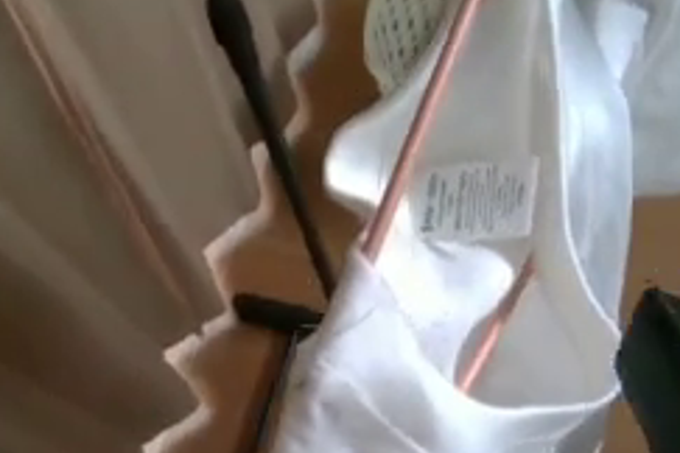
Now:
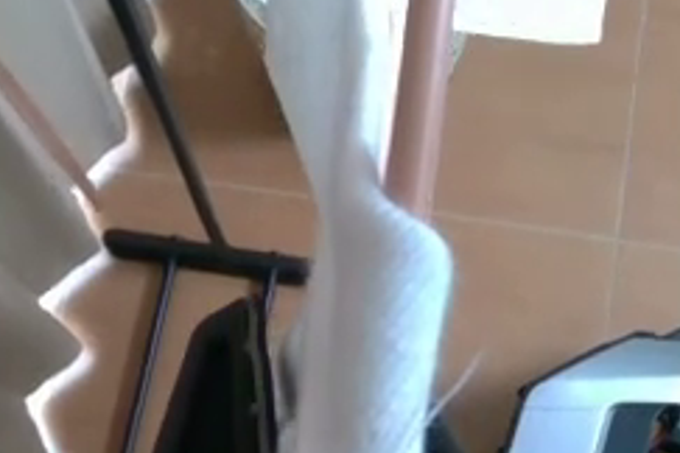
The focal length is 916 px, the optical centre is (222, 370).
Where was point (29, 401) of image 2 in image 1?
[146, 448]
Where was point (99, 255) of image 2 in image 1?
[225, 315]
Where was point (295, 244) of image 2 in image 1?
hidden
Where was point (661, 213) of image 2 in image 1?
out of view
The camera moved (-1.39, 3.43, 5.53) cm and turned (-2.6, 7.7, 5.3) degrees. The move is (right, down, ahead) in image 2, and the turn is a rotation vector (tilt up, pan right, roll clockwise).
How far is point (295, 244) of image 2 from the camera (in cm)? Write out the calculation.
Same point in image 1: hidden, so can't triangulate
Depth by eye ≈ 142.8 cm
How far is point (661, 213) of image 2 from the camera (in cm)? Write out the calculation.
Same point in image 1: out of view, so can't triangulate
Depth by eye ≈ 136.4 cm
